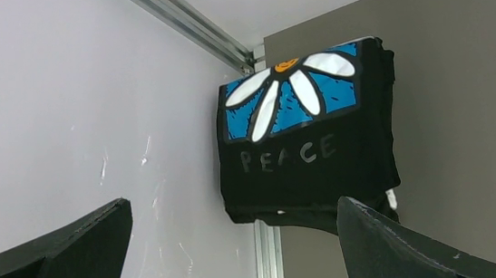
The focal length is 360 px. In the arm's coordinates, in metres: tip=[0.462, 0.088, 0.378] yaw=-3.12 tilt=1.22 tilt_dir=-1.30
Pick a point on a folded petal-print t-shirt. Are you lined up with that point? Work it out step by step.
Folded petal-print t-shirt: pixel (306, 142)
Going straight down, the gripper lands at: (396, 240)
Error right in the picture ≈ -0.077 m
Error up in the picture ≈ 0.120 m
Picture right, in the arm's axes = (cos(yaw), sin(yaw)) = (cos(-3.12), sin(-3.12)) = (-1.000, -0.022)
Picture up, in the arm's axes = (-sin(yaw), cos(yaw)) = (0.022, -1.000)
Move = error right * picture right + error up * picture up = -0.077 * (-1.000, -0.022) + 0.120 * (0.022, -1.000) = (0.080, -0.118) m
New position = tip + move = (0.462, 0.088) + (0.080, -0.118) = (0.542, -0.030) m
Distance to move = sqrt(0.080^2 + (-0.118)^2) = 0.143 m
Lined up (within 0.02 m)? 0.143 >= 0.02, so no
